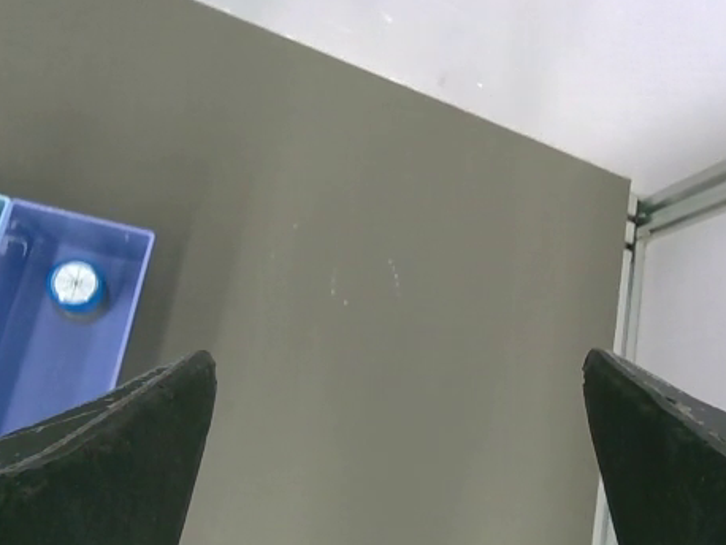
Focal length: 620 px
Is pixel (232, 428) further away from the camera than pixel (563, 190)? (yes/no)

no

Need to know the nearer one: pixel (649, 89) or pixel (579, 232).

pixel (649, 89)

Check whether pixel (473, 390) lies at a greater depth than pixel (676, 236). (yes/no)

no

Report the depth value at pixel (157, 366). I need it in inches.

16.4

